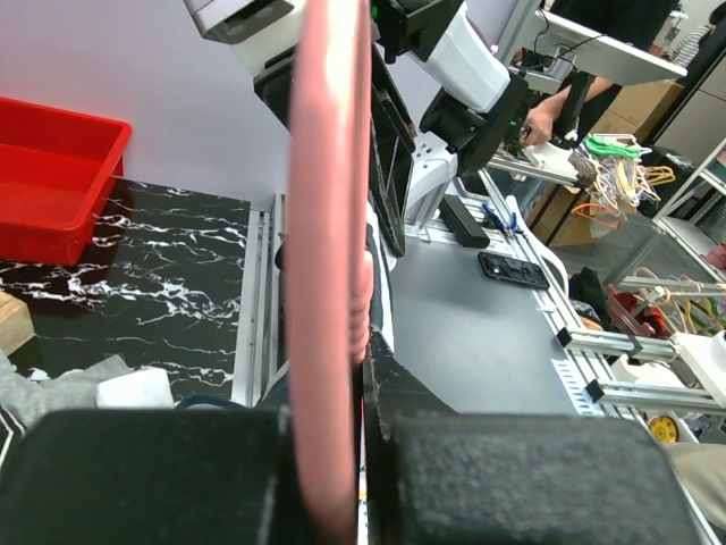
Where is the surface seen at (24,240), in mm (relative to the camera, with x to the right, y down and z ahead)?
(-409, -44, 525)

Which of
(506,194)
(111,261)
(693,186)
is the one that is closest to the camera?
(111,261)

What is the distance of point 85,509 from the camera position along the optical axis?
1.16 inches

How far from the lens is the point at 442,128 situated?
55.4 centimetres

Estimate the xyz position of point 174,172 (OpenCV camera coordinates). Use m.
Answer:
(-0.338, -0.185, 0.779)

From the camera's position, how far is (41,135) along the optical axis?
0.70 m

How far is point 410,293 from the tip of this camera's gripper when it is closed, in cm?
60.6

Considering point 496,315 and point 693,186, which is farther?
point 693,186

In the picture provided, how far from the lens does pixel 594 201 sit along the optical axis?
2.56 meters

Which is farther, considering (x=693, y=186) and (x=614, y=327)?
(x=693, y=186)

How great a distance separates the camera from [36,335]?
0.49m

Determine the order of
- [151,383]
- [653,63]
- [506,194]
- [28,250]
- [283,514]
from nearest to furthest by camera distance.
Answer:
[283,514] < [151,383] < [28,250] < [653,63] < [506,194]

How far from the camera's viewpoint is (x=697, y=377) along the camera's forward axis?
791 mm

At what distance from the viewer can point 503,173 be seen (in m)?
1.34

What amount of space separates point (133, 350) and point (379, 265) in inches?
15.81

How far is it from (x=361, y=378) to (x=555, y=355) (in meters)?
0.74

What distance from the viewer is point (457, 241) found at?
3.018 ft

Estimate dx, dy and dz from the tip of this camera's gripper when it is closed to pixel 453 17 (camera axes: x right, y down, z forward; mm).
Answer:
(73, -227, 202)

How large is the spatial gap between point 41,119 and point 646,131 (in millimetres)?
5027

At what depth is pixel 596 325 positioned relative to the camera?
3.715 feet

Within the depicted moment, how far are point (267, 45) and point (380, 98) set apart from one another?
73mm

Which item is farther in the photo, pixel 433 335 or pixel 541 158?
pixel 541 158

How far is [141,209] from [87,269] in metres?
0.15

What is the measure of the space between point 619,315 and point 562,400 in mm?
1061

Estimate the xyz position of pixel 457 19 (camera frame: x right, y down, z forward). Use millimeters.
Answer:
(81, -222, 380)

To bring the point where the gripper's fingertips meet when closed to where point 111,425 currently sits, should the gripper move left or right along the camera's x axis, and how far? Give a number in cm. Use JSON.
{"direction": "left", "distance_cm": 1.7}

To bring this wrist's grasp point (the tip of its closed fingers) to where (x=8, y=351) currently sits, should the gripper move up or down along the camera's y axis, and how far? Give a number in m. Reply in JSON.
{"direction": "down", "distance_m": 0.060}
